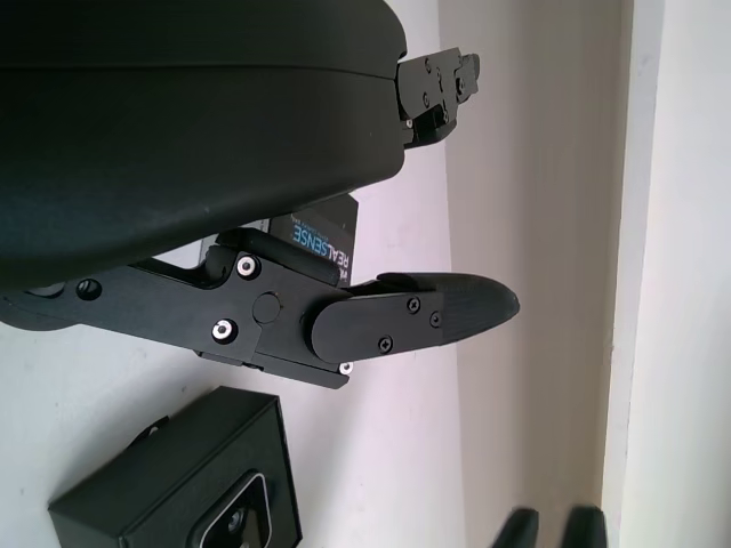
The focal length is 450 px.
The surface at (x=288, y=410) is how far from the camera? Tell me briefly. 24.9cm or so.
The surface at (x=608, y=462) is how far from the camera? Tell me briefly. The camera is 46.6cm from the surface at (x=608, y=462).
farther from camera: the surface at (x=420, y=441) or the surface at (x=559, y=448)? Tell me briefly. The surface at (x=559, y=448) is further.
